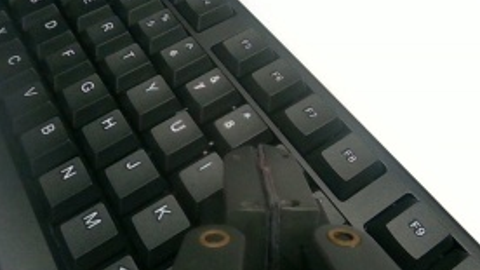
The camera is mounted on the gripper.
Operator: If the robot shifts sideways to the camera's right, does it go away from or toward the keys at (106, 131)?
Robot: away from
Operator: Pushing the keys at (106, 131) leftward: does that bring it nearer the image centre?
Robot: no
